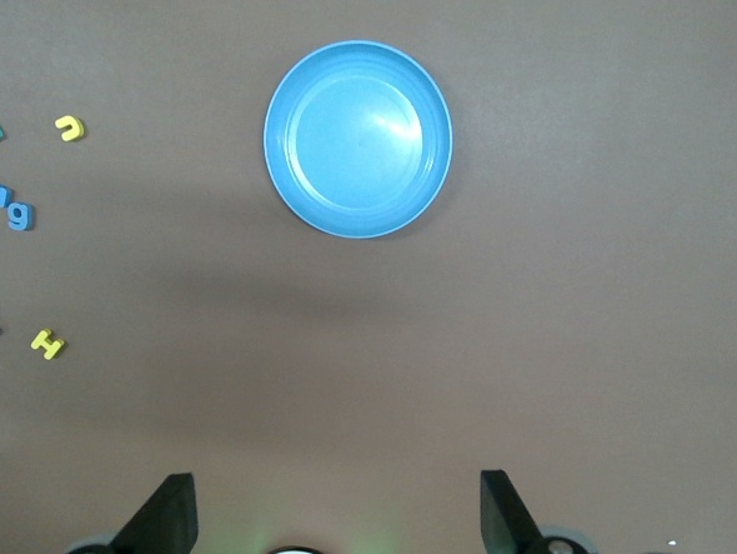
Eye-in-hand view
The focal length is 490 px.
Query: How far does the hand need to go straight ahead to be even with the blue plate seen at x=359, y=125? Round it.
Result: 38 centimeters
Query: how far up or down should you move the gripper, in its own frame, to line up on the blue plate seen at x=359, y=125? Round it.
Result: 21 centimeters up
